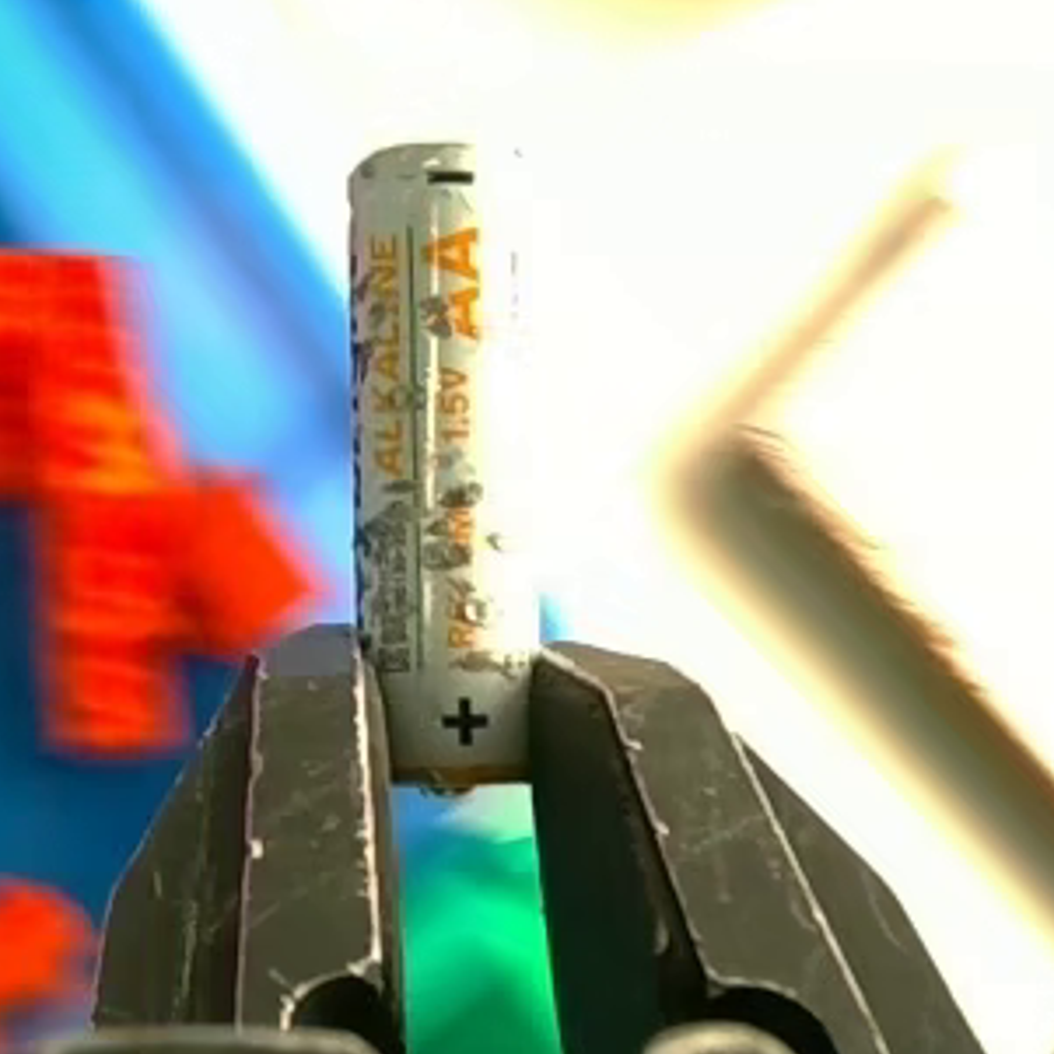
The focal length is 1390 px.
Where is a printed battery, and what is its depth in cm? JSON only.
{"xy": [446, 586], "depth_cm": 10.7}
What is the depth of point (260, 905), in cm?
6.9
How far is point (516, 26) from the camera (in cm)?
28.7
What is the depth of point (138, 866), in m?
0.07
